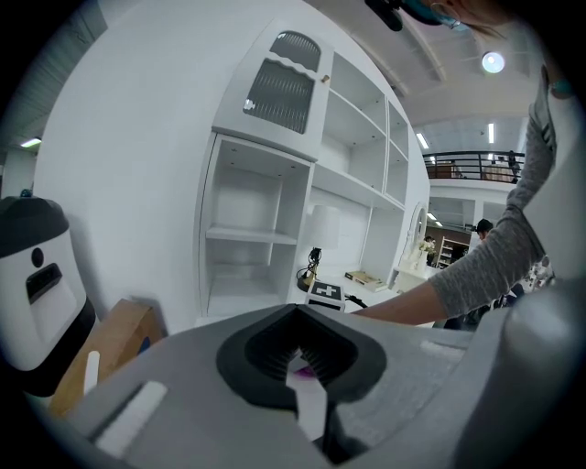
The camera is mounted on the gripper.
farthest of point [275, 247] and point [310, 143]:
point [275, 247]
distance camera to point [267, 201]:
59.4 cm
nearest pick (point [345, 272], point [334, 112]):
point [334, 112]
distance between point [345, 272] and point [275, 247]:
56.7 cm
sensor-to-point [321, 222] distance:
54.4 cm
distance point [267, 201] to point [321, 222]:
25.2 cm
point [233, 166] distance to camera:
47.2 cm
